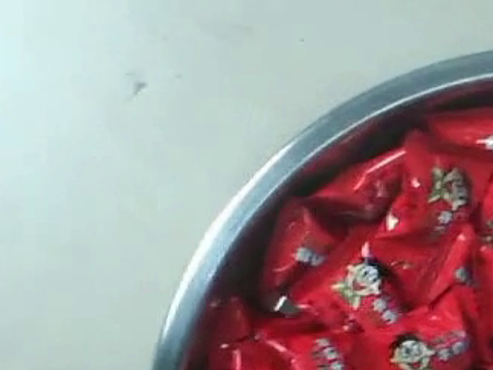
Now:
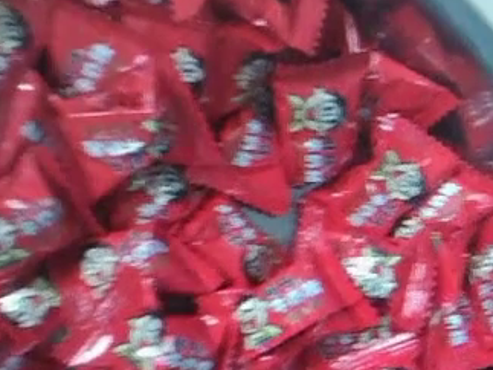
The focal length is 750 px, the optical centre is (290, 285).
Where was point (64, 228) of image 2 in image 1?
[467, 356]
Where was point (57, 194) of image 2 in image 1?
[467, 327]
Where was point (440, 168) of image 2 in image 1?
out of view
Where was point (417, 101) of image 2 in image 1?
out of view
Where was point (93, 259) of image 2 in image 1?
out of view
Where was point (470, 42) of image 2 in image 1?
out of view
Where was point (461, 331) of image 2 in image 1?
out of view
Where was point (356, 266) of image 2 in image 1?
out of view
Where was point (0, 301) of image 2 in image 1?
out of view
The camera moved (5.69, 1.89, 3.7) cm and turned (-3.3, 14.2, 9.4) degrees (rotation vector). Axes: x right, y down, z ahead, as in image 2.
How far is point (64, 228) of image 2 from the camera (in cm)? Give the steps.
Match in image 1: (467, 356)
Lens distortion: small
Without the rotation = (467, 356) rotated by (3.3, -14.2, -9.4) degrees = (284, 297)
Disparity in x = 284 - 64 = 220 px
Pixels from centre = 284 - 290 = -6 px
Depth = (focal length * move right - pixels from centre * move ahead) / disparity = (750 * 5.69 - (-6) * 3.7) / 220 = (4267.5 - (-22.2)) / 220 = 4289.7 / 220 = 19.5 cm
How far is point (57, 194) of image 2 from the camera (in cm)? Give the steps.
Match in image 1: (467, 327)
Lens distortion: small
Without the rotation = (467, 327) rotated by (3.3, -14.2, -9.4) degrees = (279, 270)
Disparity in x = 279 - 57 = 222 px
Pixels from centre = 279 - 290 = -11 px
Depth = (focal length * move right - pixels from centre * move ahead) / disparity = (750 * 5.69 - (-11) * 3.7) / 222 = (4267.5 - (-40.7)) / 222 = 4308.2 / 222 = 19.4 cm
